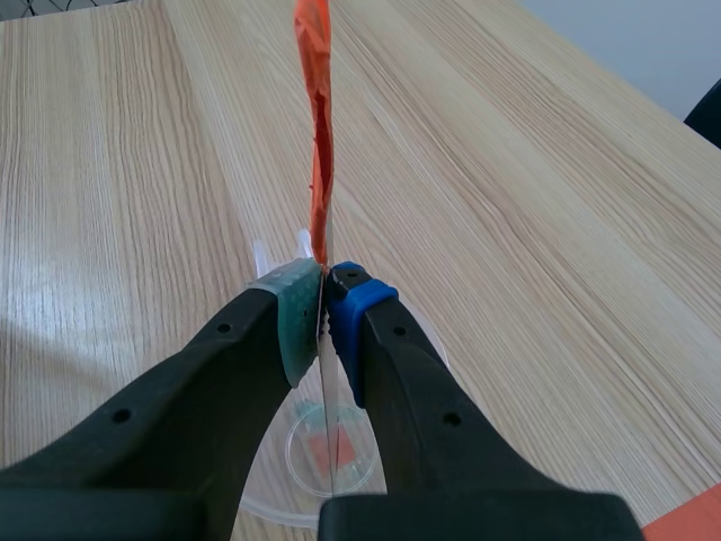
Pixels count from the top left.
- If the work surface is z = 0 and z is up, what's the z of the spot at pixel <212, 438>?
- 16.5 centimetres
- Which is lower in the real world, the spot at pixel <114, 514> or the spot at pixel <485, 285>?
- the spot at pixel <485, 285>
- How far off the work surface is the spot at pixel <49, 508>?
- 19.5 centimetres
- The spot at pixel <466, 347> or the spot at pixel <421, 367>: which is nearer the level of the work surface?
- the spot at pixel <466, 347>
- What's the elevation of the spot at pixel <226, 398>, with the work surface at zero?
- 16.5 centimetres
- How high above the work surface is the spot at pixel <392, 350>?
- 17.0 centimetres
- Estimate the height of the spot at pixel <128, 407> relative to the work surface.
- 18.0 centimetres
